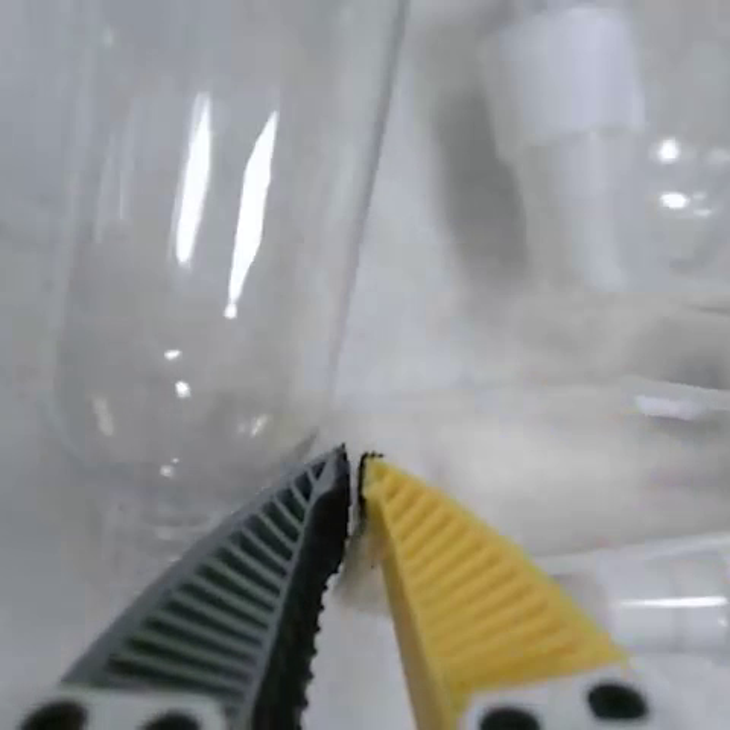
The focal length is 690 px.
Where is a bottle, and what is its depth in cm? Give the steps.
Pixel: (230, 114)
Edges: (62, 241), (353, 272)
Apparent span = √((353 - 62)² + (272 - 241)²) = 293 px
Actual span ≈ 5.3 cm
Distance from the camera = focal length · actual span / apparent span = 690 · 5.3 / 293 = 12.5 cm
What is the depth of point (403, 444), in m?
0.132
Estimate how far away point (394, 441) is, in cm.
13.2
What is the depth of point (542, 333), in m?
0.127
